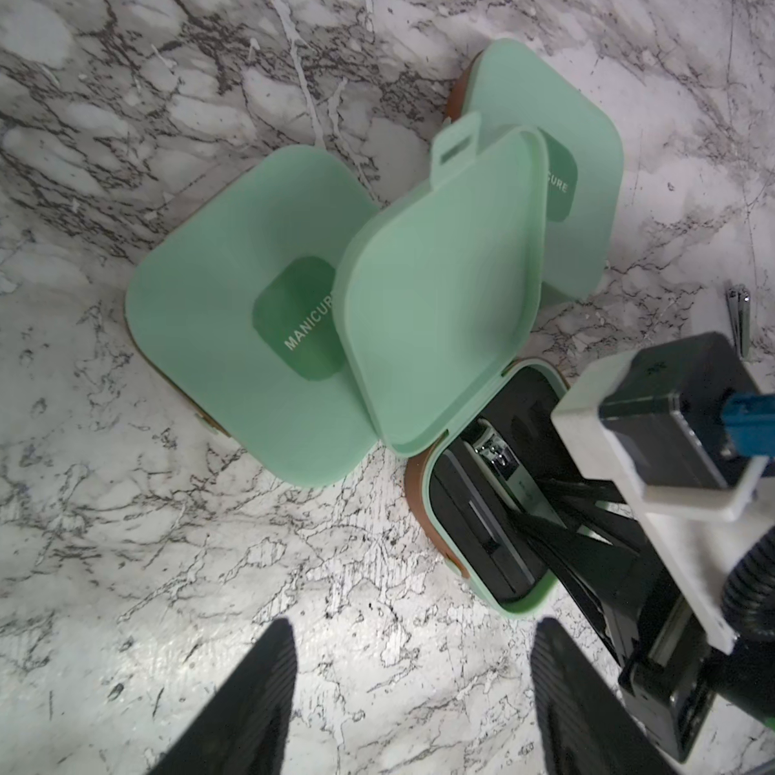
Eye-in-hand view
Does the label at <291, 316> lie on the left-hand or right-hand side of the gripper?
Left
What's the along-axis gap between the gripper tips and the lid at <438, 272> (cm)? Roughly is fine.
10 centimetres
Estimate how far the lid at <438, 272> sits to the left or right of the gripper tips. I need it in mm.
13 millimetres to the right
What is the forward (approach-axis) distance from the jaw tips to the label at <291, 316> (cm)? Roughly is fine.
10 centimetres
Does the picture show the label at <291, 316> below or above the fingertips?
Above
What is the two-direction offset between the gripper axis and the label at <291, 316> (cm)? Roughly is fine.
4 centimetres to the left, 4 centimetres up
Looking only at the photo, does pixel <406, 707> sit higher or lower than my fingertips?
Lower
